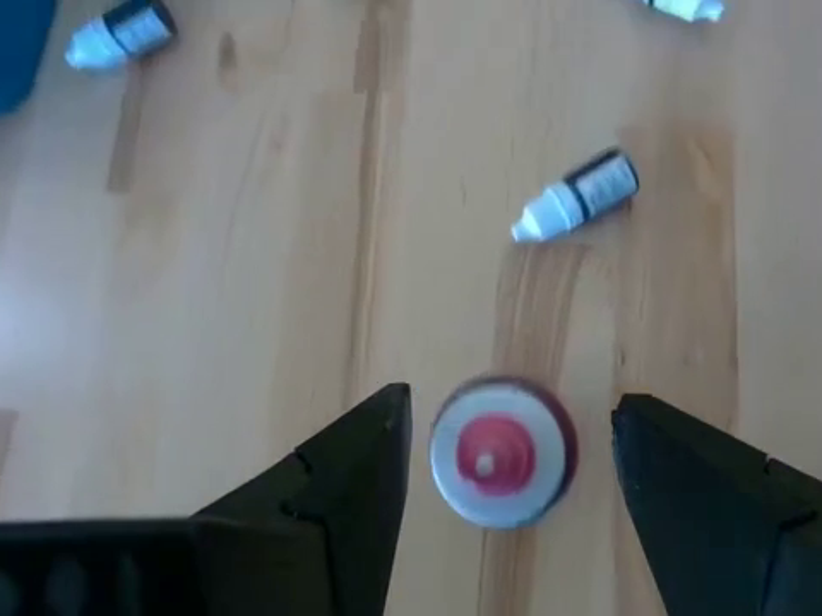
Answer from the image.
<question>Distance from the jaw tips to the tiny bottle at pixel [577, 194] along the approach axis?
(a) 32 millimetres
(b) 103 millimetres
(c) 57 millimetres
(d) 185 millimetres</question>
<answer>(b) 103 millimetres</answer>
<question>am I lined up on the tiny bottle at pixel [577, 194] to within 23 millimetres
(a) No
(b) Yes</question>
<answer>(a) No</answer>
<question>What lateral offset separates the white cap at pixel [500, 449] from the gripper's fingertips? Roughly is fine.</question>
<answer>left 3 millimetres</answer>
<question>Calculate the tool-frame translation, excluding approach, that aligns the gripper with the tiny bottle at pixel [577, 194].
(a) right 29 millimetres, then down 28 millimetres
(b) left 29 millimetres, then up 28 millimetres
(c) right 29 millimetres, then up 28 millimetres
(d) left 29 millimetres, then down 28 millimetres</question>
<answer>(c) right 29 millimetres, then up 28 millimetres</answer>
